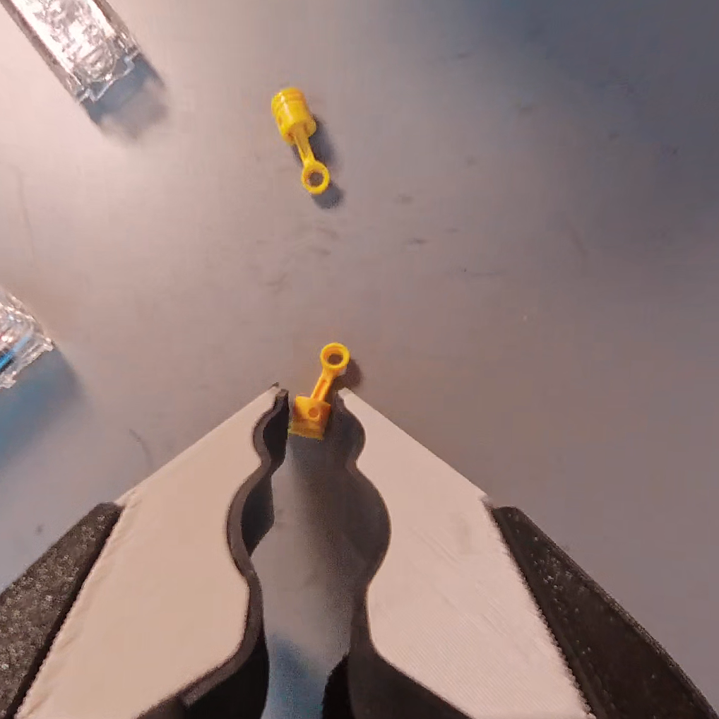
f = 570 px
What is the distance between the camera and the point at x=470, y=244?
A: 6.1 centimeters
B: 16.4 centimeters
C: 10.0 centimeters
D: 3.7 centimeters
B: 16.4 centimeters
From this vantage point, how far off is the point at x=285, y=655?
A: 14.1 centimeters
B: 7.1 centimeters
A: 14.1 centimeters
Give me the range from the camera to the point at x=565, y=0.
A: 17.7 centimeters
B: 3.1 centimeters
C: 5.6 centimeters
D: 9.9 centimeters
A: 17.7 centimeters
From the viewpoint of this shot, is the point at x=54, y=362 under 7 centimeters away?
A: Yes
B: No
B: No
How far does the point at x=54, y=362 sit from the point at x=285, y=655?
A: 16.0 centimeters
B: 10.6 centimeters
B: 10.6 centimeters
